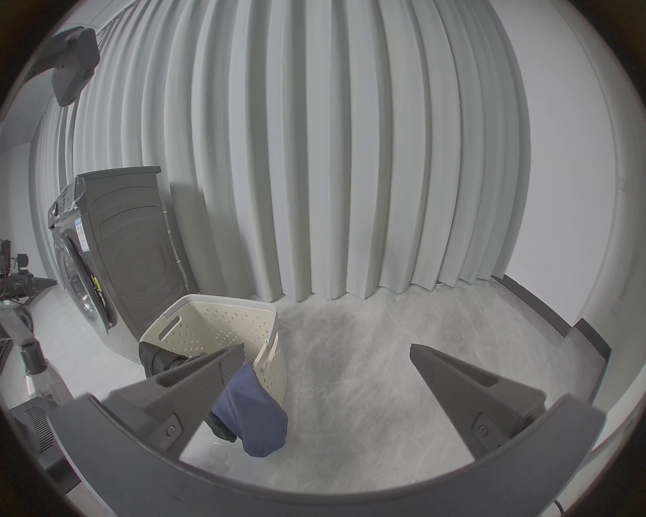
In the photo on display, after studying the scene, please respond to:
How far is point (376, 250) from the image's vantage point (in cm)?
91.4

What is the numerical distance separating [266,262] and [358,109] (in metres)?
0.883

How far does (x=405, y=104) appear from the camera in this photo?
2.062 feet

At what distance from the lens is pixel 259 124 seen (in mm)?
648

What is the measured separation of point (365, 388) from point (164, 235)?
1.044m

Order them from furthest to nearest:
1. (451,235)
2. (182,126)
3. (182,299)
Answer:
(451,235)
(182,126)
(182,299)

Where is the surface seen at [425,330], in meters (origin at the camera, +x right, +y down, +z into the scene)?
(0.515, 0.364, 0.773)

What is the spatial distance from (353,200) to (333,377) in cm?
79.5

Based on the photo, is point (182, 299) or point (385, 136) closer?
point (182, 299)

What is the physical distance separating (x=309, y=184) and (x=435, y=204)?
69.4cm

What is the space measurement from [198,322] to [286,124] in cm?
86.2

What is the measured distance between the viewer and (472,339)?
664 millimetres

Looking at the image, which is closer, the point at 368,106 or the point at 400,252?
the point at 368,106

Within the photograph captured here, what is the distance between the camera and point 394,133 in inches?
28.41

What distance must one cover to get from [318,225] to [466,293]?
1118 mm

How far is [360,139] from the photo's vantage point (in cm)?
70.6

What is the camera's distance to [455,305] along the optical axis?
3.009 ft

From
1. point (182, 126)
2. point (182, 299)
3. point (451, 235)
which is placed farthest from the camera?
point (451, 235)

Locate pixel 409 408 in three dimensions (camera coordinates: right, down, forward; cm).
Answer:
(29.6, 51.8, 44.9)

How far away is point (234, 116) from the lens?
0.627 m

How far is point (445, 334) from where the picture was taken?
2.397ft

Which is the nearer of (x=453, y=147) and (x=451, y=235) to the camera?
(x=453, y=147)

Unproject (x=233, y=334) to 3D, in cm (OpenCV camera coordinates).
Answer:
(-32.5, 27.5, 56.2)
